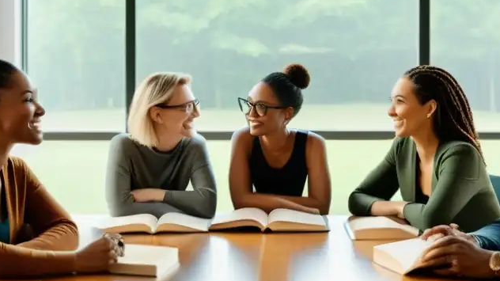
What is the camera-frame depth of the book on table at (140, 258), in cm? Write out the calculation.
Edges: (117, 258), (179, 263)
Actual span across the line of sight ≈ 16.7 cm
Span in pixels = √((179 - 117)² + (263 - 258)²) = 62 px
Focal length ≈ 790 px
Distance = focal length · actual span / span in pixels = 790 · 16.7 / 62 = 212.8 cm
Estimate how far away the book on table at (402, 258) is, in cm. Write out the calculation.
Edges: (372, 253), (432, 242)
Actual span across the line of sight ≈ 16.6 cm
Span in pixels = √((432 - 372)² + (253 - 242)²) = 61 px
Distance = focal length · actual span / span in pixels = 790 · 16.6 / 61 = 215.0 cm
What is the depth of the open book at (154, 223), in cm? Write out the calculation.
Edges: (97, 225), (211, 222)
Actual span across the line of sight ≈ 39.3 cm
Span in pixels = √((211 - 97)² + (225 - 222)²) = 114 px
Distance = focal length · actual span / span in pixels = 790 · 39.3 / 114 = 272.3 cm
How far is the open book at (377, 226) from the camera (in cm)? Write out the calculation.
Edges: (346, 229), (417, 229)
Actual span across the line of sight ≈ 23.9 cm
Span in pixels = 417 - 346 = 71 px
Distance = focal length · actual span / span in pixels = 790 · 23.9 / 71 = 265.9 cm
